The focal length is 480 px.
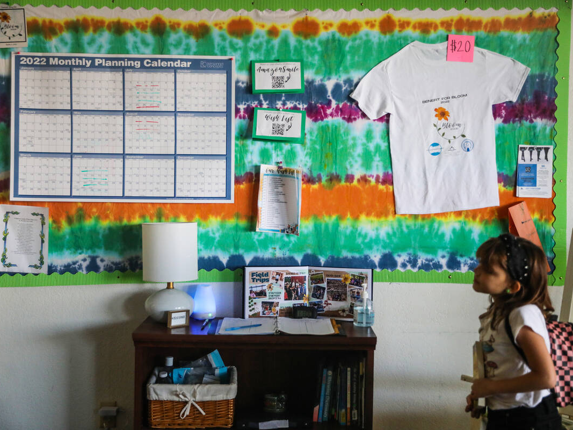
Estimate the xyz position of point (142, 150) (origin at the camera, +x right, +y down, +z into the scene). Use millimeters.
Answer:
(-631, -282, 2107)

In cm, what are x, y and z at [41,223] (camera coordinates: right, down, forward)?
(-107, 4, 211)

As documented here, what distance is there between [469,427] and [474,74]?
5.18ft

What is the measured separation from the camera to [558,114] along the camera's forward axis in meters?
2.10

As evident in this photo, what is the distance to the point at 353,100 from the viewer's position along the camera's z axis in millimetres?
2107

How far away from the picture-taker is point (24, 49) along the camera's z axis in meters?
2.11

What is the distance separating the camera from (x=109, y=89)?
2105 mm

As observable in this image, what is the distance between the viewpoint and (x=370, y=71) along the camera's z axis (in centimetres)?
209

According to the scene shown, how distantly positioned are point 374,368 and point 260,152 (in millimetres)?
1098

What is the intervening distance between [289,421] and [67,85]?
1704 mm

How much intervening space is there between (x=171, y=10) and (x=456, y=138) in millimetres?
1374

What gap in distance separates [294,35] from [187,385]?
152 centimetres

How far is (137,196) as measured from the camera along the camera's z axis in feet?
6.91

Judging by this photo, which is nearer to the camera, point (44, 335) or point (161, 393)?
point (161, 393)

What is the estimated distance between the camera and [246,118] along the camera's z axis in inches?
83.2

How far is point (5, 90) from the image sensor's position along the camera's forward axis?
2111 millimetres

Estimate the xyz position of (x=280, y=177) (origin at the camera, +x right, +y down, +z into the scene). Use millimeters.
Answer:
(-28, -167, 2106)

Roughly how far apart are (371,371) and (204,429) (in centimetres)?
68

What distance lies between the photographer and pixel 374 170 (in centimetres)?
212
